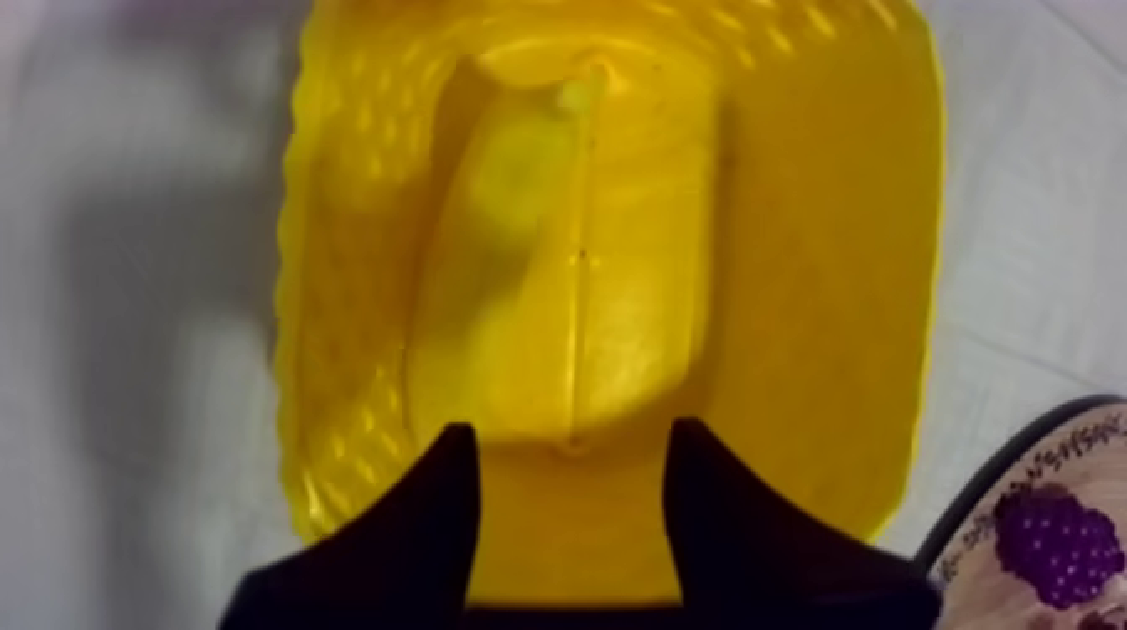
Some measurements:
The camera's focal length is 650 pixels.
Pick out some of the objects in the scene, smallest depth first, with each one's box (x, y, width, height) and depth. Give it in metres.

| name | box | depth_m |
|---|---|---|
| yellow plastic basket | [277, 0, 666, 603] | 0.273 |
| plate with purple berry | [917, 397, 210, 233] | 0.288 |

